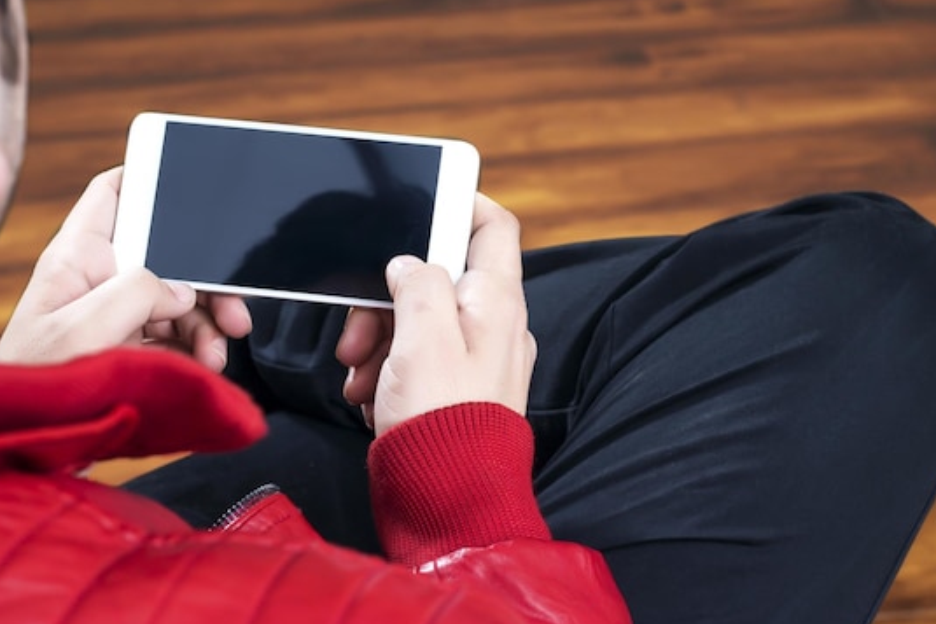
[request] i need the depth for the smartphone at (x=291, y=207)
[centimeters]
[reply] 95.7
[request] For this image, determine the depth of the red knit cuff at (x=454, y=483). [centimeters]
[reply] 82.3
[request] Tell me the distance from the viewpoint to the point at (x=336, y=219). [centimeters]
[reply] 95.5
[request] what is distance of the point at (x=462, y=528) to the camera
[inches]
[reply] 32.5
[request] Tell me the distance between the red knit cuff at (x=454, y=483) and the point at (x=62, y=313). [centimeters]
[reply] 17.6
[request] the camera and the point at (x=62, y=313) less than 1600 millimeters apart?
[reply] Yes.
